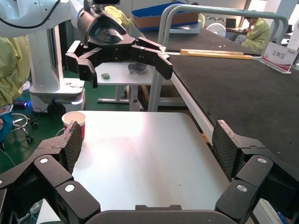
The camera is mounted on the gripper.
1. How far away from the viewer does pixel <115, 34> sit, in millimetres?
334
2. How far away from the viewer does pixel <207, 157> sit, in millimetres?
792
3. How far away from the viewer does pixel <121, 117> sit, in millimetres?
975
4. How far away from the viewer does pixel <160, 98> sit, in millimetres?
1323
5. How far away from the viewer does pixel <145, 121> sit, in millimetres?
962
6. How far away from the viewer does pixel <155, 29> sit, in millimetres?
1725
